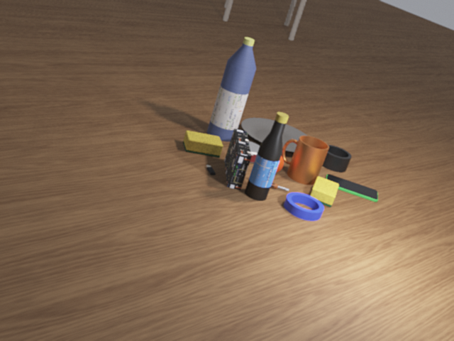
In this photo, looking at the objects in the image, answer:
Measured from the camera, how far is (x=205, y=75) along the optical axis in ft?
8.22

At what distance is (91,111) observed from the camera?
1869 mm

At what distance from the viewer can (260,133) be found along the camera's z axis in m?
2.09

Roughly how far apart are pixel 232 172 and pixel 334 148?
0.51 metres

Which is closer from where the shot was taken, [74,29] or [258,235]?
[258,235]

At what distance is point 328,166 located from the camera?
1983 mm

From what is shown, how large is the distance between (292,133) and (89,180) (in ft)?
2.83

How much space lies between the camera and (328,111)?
254.3 centimetres

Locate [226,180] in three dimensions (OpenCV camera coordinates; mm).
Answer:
(-1, 27, 1705)

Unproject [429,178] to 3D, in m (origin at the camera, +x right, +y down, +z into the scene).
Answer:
(0.683, 0.028, 2.170)

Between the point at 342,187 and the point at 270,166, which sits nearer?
the point at 270,166

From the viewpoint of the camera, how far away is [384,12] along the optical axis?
5.81m

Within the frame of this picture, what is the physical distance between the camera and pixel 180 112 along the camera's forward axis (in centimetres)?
206.7

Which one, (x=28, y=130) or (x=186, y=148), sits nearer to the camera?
(x=28, y=130)

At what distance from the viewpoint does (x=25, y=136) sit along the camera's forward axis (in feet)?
5.29

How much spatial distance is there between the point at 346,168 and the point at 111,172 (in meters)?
0.79

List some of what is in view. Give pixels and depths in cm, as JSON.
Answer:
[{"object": "phone", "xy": [354, 188], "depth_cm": 188.5}]

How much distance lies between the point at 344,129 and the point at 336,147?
0.37 m
